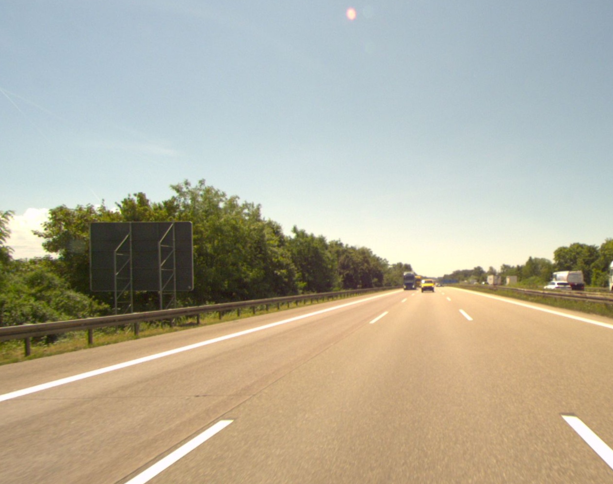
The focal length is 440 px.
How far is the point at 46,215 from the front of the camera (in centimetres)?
2546

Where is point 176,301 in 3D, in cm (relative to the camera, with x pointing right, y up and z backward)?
(-669, -349, -2734)

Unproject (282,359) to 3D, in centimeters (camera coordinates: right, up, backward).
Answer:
(-41, -261, -999)

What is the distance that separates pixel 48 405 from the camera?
747cm

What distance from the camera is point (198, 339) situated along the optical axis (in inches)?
592

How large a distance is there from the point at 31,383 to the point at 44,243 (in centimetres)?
1997

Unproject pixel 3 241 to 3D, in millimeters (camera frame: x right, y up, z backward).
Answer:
(-10145, -166, -19356)

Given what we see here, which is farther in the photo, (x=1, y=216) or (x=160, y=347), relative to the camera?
(x=1, y=216)

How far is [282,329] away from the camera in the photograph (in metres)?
17.0

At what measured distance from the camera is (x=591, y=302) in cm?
1626

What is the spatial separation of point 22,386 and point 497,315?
1551 cm

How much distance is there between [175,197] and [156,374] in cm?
2623

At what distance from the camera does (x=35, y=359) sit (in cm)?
1297

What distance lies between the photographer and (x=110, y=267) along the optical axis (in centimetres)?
2240

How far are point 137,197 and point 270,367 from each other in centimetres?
2285

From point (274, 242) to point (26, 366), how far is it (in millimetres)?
30046

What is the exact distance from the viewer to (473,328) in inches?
532

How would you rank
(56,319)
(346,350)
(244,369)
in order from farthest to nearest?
(56,319)
(346,350)
(244,369)

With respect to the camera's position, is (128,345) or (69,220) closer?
(128,345)

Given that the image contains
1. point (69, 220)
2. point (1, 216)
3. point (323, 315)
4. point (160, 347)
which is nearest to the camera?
point (160, 347)

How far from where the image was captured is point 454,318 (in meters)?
17.4

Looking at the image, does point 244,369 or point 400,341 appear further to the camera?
point 400,341

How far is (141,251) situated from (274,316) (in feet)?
21.3
